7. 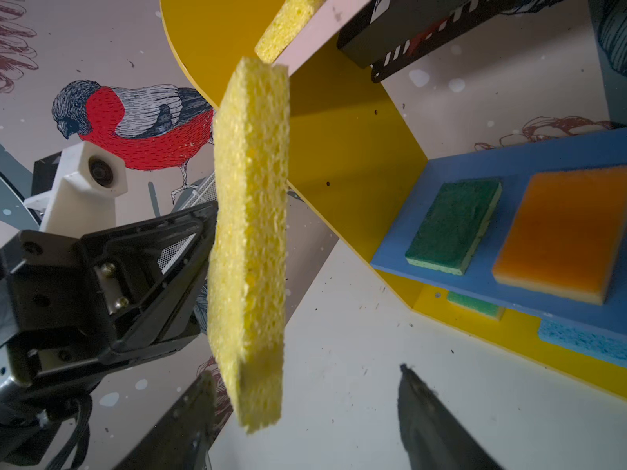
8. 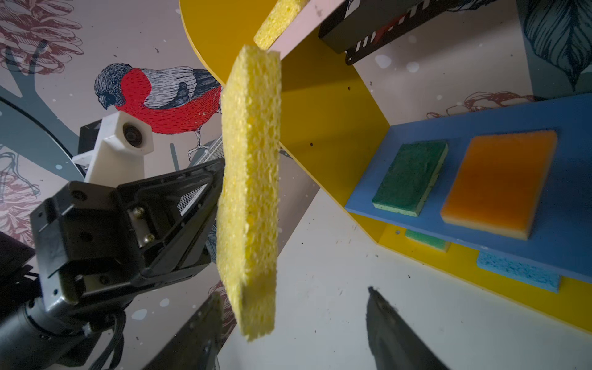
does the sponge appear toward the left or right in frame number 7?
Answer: Right
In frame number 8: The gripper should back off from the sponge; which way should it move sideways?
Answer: Left
